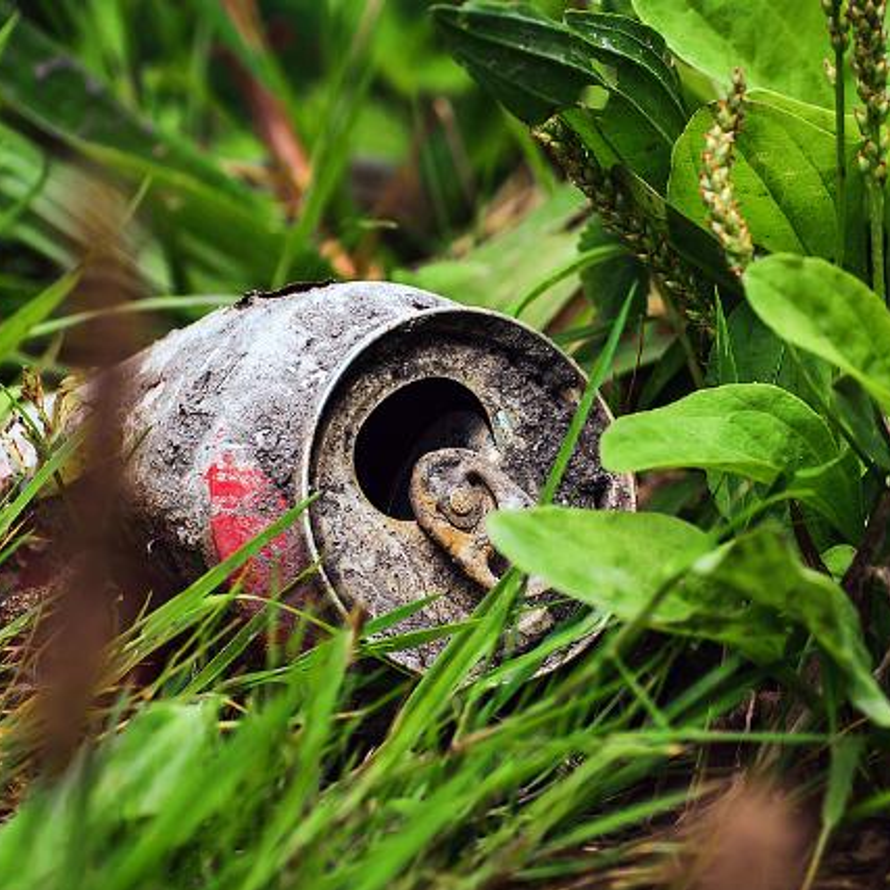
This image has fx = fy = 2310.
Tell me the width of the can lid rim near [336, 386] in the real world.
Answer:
49 millimeters
